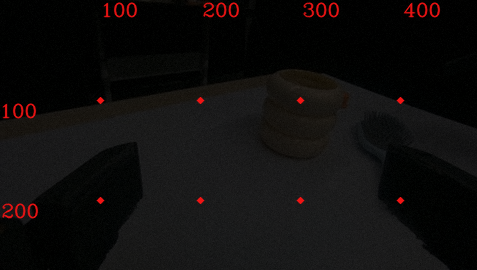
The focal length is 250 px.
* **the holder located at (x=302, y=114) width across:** 3.8in
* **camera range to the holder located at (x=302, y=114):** 11.8in
